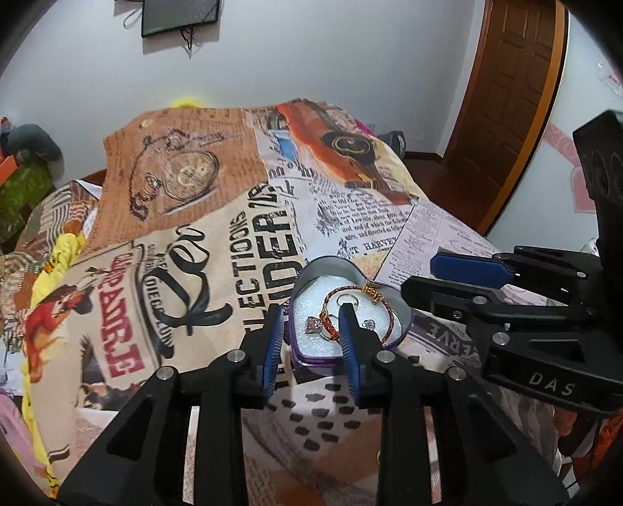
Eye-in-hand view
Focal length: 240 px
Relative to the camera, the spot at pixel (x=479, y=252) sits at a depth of 26.5 centimetres.
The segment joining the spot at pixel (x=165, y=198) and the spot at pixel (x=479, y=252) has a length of 54.1 centimetres.
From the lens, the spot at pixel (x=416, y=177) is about 170.8 centimetres away.
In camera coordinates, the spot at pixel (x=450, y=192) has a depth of 165.0 centimetres.
